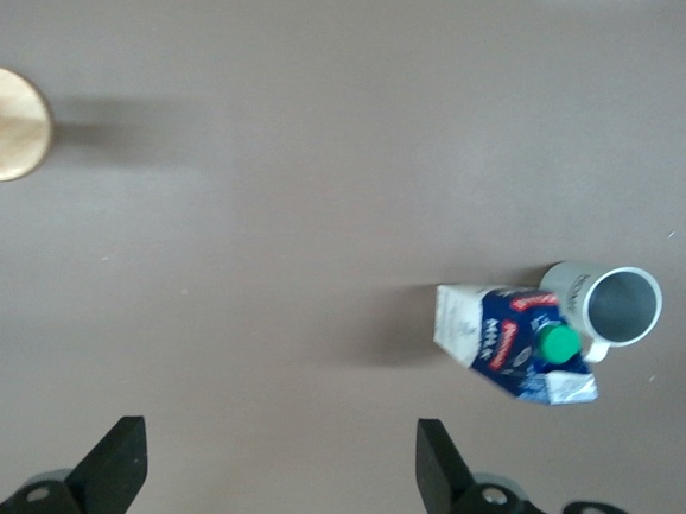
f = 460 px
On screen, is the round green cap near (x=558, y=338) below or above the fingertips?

above

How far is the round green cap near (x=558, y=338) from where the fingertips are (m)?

0.291

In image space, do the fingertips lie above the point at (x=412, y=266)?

no

